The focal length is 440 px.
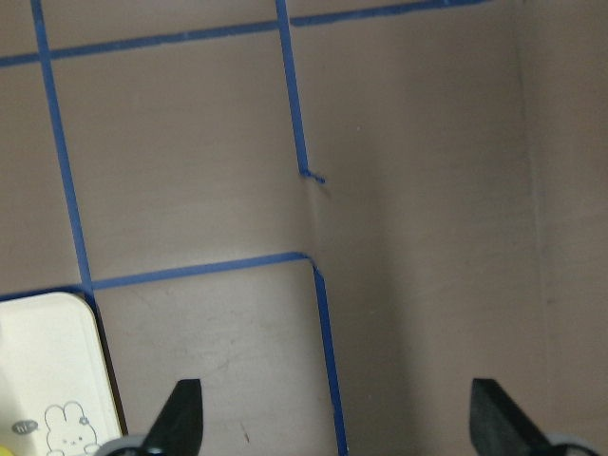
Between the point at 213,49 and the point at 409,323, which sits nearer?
the point at 213,49

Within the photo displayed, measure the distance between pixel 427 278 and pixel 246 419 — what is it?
0.812 ft

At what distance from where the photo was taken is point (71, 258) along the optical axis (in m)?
0.452

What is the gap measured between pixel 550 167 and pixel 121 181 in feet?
1.462

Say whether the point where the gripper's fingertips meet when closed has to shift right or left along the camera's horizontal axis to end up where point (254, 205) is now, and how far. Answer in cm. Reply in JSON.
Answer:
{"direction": "left", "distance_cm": 6.6}

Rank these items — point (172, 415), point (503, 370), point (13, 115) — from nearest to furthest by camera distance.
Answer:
point (172, 415) < point (13, 115) < point (503, 370)

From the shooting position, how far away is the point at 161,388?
47.0 centimetres

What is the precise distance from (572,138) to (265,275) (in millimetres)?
353

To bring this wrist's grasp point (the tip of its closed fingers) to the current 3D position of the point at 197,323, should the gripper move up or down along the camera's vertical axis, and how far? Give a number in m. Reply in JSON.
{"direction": "down", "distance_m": 0.041}

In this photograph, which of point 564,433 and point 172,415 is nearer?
point 172,415

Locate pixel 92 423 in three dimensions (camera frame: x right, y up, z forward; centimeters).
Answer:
(-22.8, -20.6, 46.8)

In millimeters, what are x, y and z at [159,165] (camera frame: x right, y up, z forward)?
(-149, 65, 446)

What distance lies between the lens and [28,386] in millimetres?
462

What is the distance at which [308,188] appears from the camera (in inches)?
17.91

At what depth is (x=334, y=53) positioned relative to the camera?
1.453 feet

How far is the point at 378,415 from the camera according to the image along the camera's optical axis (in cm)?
48.3

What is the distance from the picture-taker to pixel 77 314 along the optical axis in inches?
17.91

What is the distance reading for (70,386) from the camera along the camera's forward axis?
46.4 centimetres

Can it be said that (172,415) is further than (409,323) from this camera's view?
No

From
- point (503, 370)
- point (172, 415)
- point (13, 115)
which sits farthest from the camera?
point (503, 370)

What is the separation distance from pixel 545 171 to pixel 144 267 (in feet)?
1.415

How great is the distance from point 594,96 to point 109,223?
0.519m

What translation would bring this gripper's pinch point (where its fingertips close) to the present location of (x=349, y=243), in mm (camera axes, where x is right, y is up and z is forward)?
(32, 43, 302)

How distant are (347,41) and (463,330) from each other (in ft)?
1.071

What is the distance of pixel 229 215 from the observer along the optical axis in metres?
0.454

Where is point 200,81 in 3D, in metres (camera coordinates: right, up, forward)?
(-0.105, 0.149, 0.440)

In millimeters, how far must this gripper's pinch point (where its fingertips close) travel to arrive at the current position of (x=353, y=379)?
337
